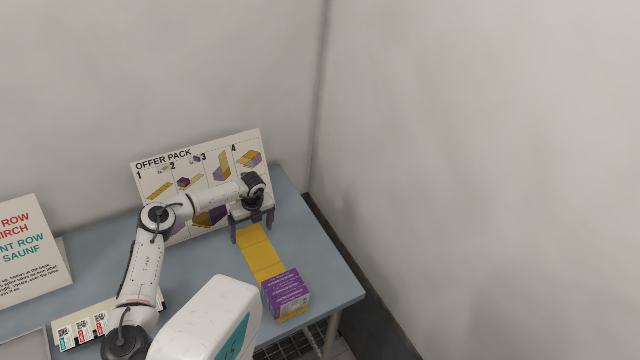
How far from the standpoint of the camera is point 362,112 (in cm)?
144.5

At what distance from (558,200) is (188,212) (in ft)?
2.766

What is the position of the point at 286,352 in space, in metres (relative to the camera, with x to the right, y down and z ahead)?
(-0.160, 0.824, 2.225)

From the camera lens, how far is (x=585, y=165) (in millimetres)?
827

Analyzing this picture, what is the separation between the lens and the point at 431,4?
3.398 ft

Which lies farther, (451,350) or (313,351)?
(313,351)

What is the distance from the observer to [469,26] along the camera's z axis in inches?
37.79

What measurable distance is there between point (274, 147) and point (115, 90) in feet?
2.083

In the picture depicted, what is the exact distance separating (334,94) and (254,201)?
1.555ft

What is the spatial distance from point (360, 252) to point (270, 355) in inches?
30.71

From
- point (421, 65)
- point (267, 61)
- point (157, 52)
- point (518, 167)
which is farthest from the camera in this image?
point (267, 61)

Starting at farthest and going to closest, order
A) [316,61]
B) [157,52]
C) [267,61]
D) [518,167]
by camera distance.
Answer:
[316,61], [267,61], [157,52], [518,167]

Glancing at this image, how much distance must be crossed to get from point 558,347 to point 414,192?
20.43 inches

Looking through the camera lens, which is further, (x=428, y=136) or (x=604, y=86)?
(x=428, y=136)

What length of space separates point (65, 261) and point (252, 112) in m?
0.756

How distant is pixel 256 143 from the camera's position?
5.156 feet

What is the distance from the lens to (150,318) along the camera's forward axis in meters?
0.983

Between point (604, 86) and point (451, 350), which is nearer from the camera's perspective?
point (604, 86)

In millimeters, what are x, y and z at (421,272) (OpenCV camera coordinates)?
(313, 285, 1436)

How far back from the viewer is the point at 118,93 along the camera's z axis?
4.221 ft

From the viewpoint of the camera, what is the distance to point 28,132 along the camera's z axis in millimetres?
1234

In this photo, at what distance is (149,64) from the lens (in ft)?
4.177

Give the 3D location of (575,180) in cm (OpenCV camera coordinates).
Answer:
(46.8, 0.1, 85.4)
